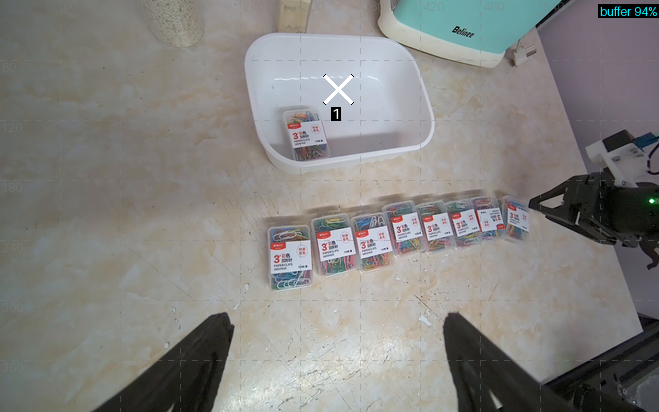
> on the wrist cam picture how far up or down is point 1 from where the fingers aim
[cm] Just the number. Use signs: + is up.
6.8
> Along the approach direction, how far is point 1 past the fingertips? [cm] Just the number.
33.3
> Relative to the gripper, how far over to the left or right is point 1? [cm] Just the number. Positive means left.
-1.2
